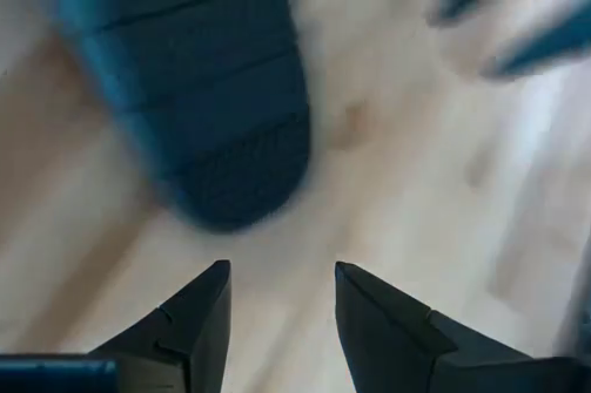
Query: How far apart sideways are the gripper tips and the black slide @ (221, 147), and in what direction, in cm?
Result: About 2.5 centimeters to the left.
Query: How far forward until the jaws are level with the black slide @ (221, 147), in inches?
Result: 2.7 inches ahead.
